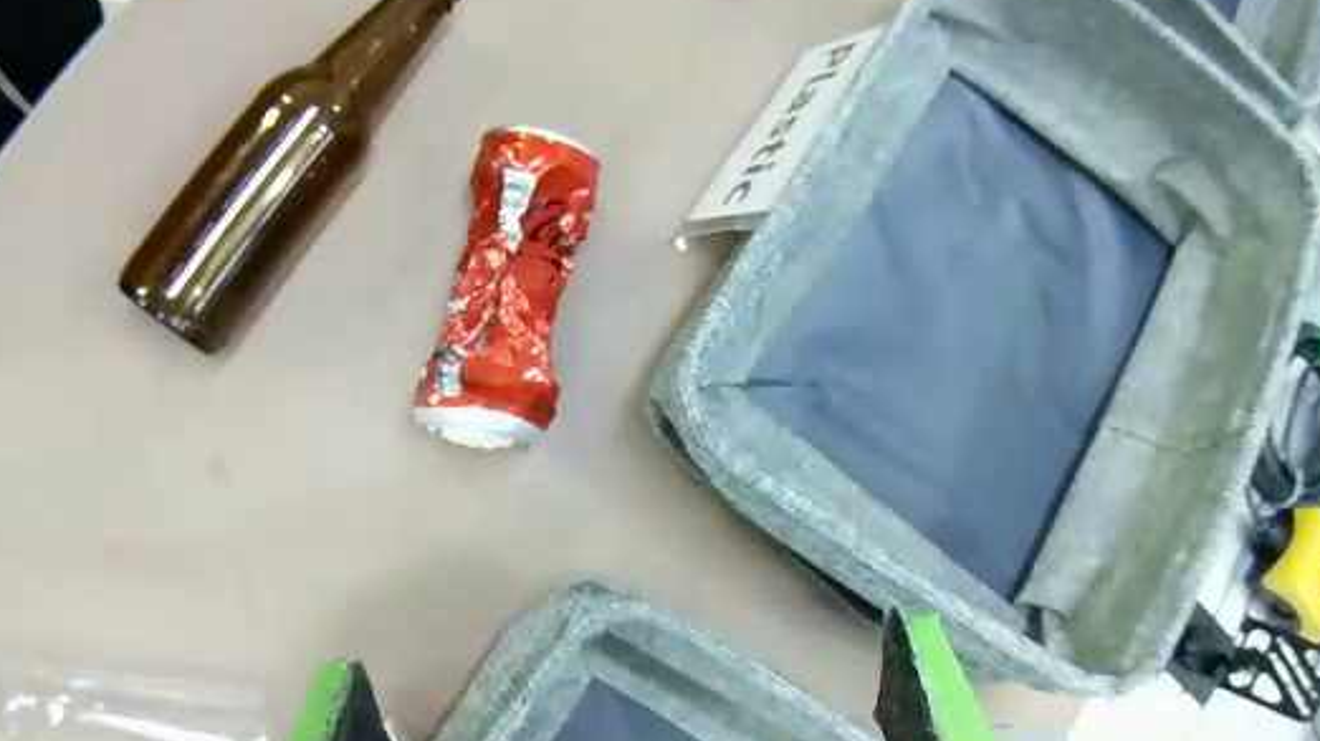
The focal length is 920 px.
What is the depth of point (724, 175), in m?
0.397
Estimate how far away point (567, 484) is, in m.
0.384
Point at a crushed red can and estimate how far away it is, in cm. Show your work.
Pixel: (491, 393)
Endpoints: (475, 445), (554, 134)
Size in pixels = √((554 − 475)² + (445 − 134)²) = 321 px
Actual size ≈ 12.5 cm
Distance from the camera = focal length × actual size ÷ size in pixels = 920 × 12.5 ÷ 321 = 35.8 cm
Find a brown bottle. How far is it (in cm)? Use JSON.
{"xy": [238, 223], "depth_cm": 33.4}
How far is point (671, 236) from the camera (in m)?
0.402
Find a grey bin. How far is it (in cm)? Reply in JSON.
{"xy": [984, 357], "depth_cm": 40.9}
